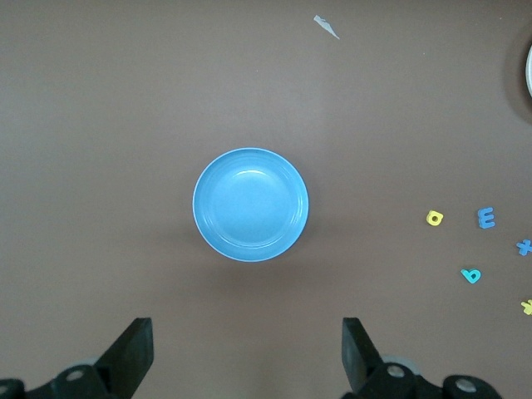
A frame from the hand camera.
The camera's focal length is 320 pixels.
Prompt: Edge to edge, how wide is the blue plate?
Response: ~0.199 m

